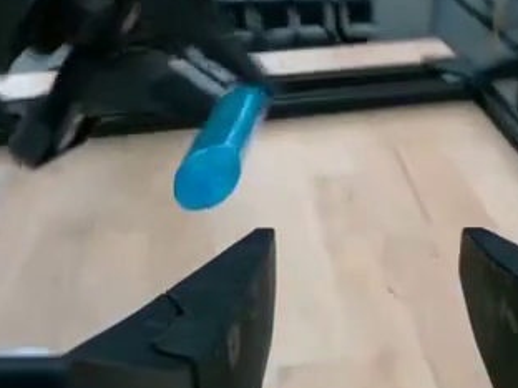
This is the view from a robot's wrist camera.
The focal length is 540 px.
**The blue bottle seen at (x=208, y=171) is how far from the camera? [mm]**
221 millimetres

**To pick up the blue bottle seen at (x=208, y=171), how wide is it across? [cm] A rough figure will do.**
2 centimetres

